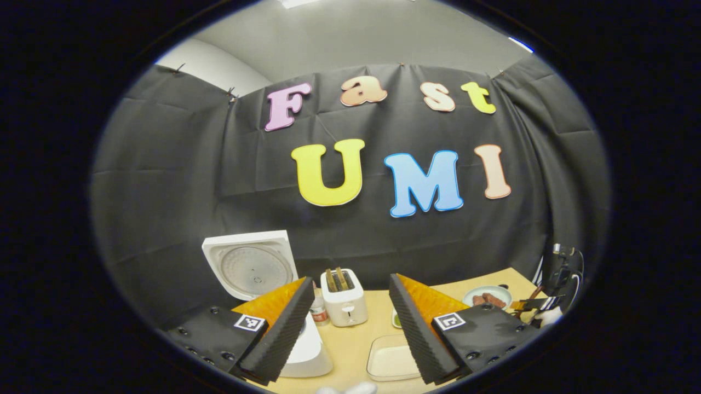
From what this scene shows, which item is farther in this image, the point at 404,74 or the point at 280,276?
the point at 404,74

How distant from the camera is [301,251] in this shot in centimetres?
82.6

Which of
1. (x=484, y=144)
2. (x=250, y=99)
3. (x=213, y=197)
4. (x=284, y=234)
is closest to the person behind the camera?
(x=284, y=234)

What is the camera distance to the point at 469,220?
71.2 cm

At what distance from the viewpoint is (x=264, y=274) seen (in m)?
0.425

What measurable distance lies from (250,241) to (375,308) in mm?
541

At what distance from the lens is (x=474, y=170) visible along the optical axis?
2.293 feet

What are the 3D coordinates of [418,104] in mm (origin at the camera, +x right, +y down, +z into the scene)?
(347, -561, 740)

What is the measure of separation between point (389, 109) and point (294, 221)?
79.6cm

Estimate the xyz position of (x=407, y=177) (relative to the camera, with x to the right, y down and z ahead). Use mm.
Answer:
(253, -110, 754)

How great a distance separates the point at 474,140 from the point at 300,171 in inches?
35.86

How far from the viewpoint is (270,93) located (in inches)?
34.03

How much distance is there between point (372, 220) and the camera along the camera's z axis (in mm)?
789

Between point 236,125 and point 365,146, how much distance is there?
87.2cm

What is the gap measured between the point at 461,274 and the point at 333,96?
4.326ft

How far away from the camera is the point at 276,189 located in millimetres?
830

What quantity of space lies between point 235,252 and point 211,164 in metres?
0.775

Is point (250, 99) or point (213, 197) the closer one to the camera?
point (213, 197)

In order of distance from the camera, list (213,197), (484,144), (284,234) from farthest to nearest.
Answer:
1. (213,197)
2. (484,144)
3. (284,234)

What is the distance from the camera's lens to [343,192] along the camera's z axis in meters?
0.790

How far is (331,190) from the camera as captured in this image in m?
0.797

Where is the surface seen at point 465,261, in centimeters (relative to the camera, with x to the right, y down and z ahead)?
(59.4, 37.0, 72.1)
